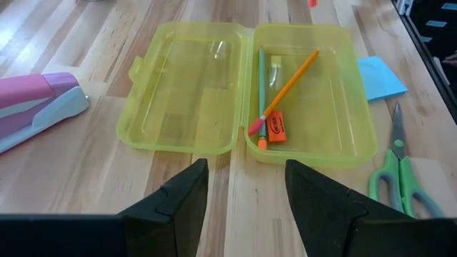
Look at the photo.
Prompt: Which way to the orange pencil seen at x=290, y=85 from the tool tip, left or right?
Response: I'd say right.

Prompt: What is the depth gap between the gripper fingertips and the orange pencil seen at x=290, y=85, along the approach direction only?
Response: About 22 centimetres.

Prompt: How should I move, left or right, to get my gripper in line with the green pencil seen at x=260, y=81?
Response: It's right for the green pencil seen at x=260, y=81.

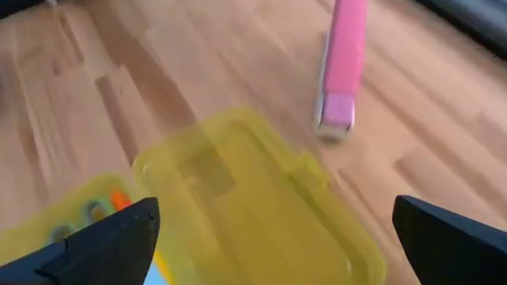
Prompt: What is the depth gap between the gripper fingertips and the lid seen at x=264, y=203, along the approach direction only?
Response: About 17 centimetres.

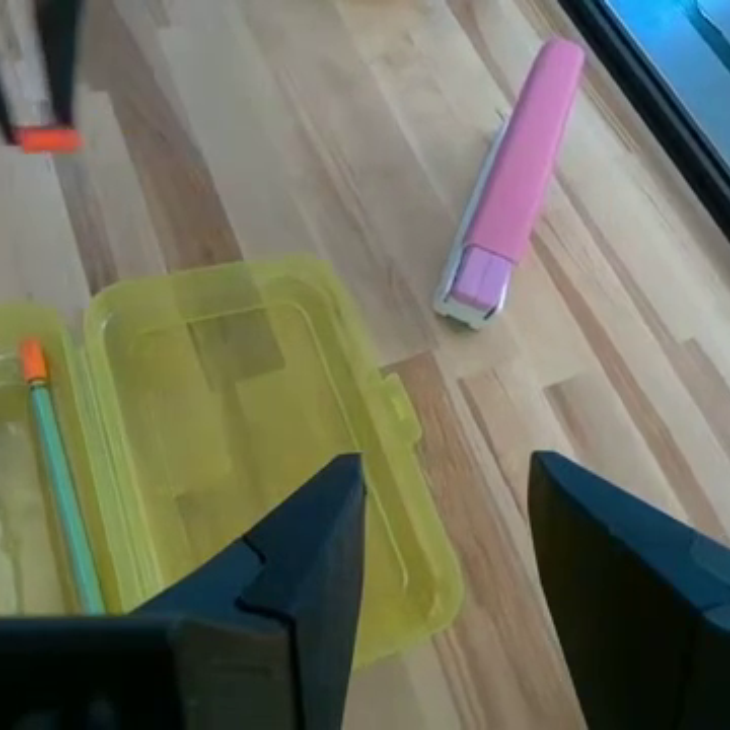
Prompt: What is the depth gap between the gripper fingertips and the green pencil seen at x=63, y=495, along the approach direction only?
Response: About 18 centimetres.

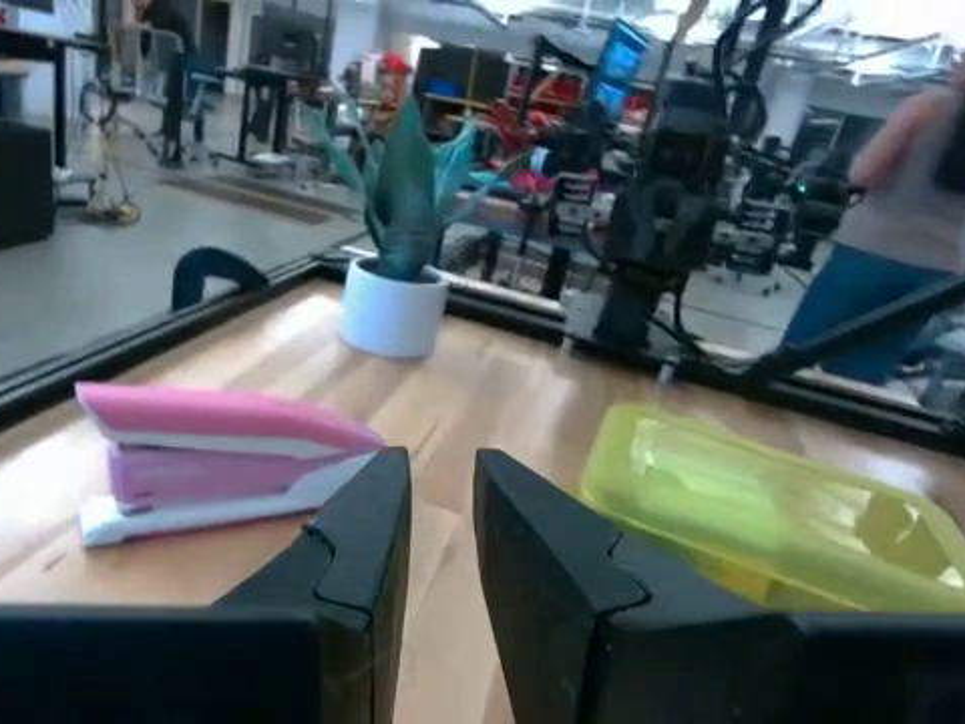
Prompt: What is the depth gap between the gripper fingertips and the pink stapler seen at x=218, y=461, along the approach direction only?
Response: About 20 centimetres.

